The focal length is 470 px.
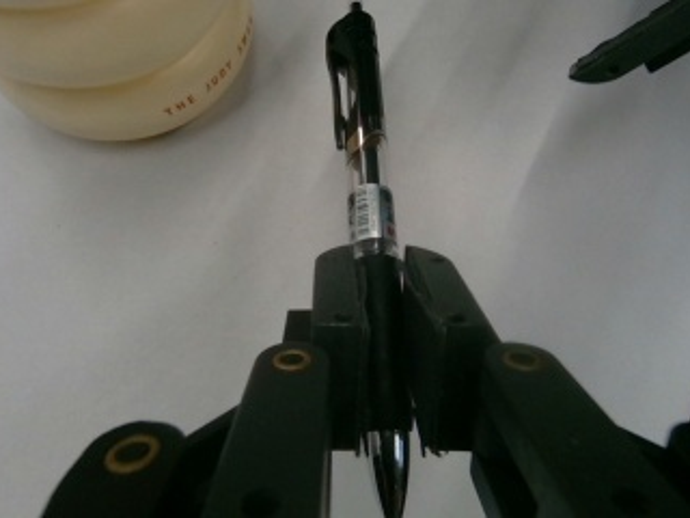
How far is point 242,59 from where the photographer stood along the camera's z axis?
180 mm

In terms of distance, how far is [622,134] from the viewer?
19.9 centimetres

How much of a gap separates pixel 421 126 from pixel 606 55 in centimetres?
7.1

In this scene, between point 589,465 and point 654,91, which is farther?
point 654,91

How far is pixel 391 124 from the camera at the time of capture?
19.4 centimetres

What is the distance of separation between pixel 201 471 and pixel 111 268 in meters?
0.129

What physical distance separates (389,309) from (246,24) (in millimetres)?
141

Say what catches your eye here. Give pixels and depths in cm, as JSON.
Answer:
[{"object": "pen", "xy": [365, 130], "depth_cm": 10.9}, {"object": "cup", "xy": [93, 65], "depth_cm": 13.6}]

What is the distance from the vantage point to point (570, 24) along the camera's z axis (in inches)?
8.43

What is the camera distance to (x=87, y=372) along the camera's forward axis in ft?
0.525

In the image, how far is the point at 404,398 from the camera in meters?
0.086

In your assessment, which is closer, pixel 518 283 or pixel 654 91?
pixel 518 283

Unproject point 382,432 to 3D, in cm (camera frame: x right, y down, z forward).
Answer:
(0.7, 3.1, 8.4)

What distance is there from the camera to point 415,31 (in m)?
0.208

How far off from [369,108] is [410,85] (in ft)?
0.319

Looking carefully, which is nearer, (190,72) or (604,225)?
(190,72)

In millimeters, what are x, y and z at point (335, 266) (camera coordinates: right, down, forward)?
(-2, 1, 92)

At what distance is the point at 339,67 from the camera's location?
0.134 meters
